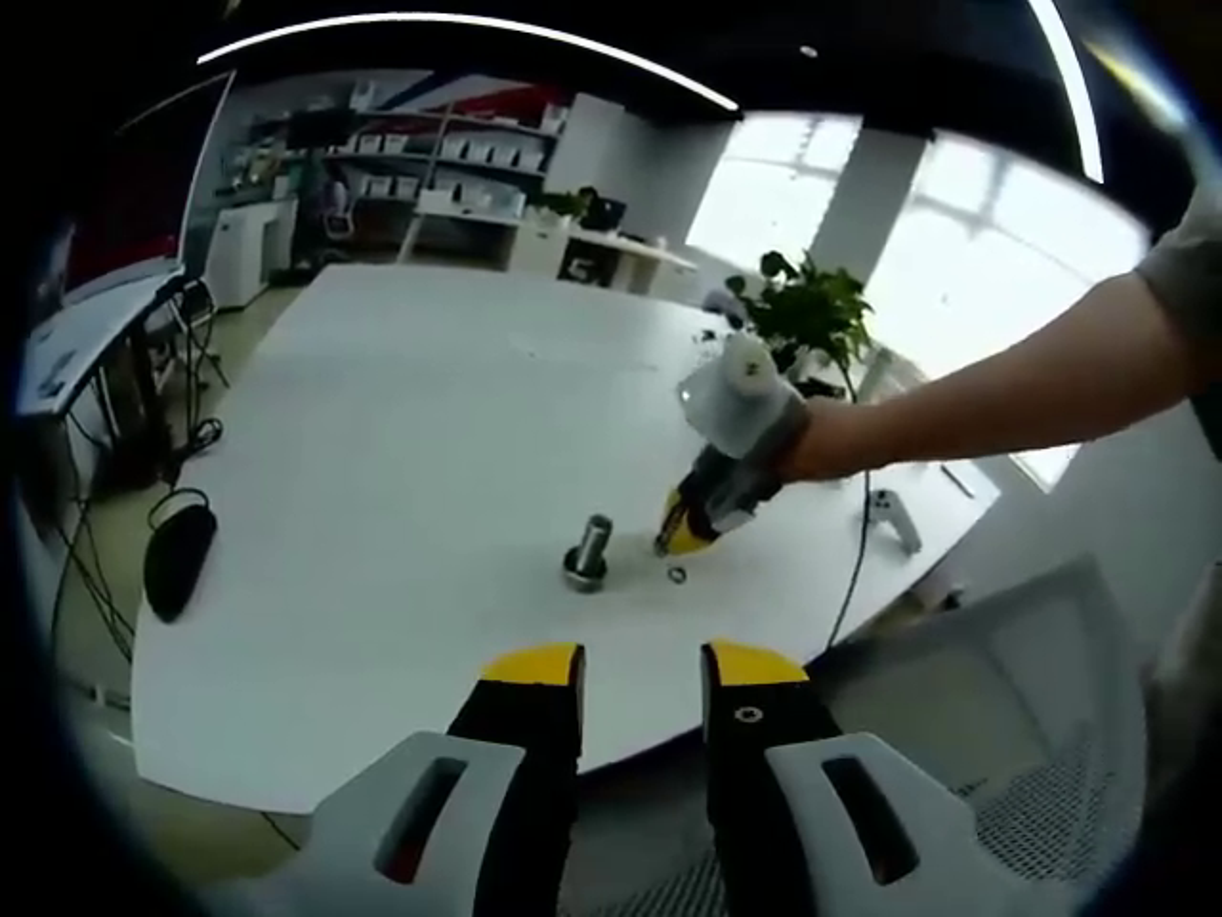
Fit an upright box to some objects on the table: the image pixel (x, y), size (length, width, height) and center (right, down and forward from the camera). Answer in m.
1. metal bolt: [585, 568]; [0.033, 0.023, 0.066]; [-0.019, 0.079, 0.310] m

